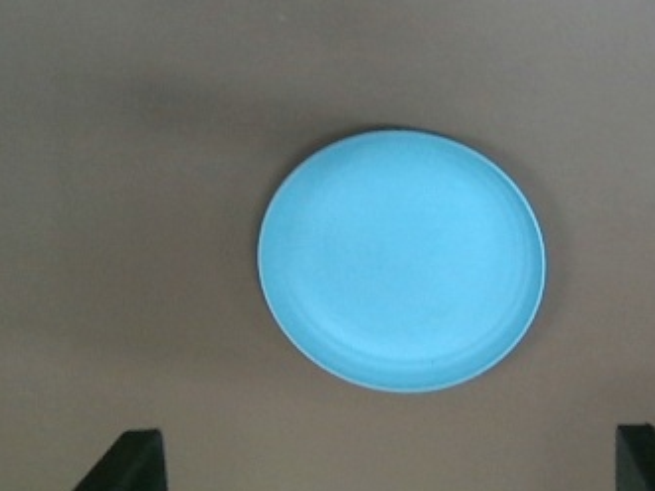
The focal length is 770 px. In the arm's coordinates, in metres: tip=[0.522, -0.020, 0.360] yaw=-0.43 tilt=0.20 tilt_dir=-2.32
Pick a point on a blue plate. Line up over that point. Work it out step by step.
Blue plate: at (398, 258)
Where the gripper would land: (456, 80)
Gap right in the picture ≈ -0.042 m
Gap up in the picture ≈ -0.131 m
Picture right, in the arm's axes = (cos(yaw), sin(yaw)) = (cos(-0.43), sin(-0.43)) = (0.909, -0.417)
Picture up, in the arm's axes = (-sin(yaw), cos(yaw)) = (0.417, 0.909)
Move = gap right · picture right + gap up · picture up = -0.042 · (0.909, -0.417) + (-0.131) · (0.417, 0.909) = (-0.093, -0.102) m
Goal = tip + move = (0.522, -0.020) + (-0.093, -0.102) = (0.429, -0.122) m
Length of the move = √((-0.093)² + (-0.102)²) = 0.138 m
Lined up before moving (within 0.02 m)? 0.138 ≥ 0.02, so no
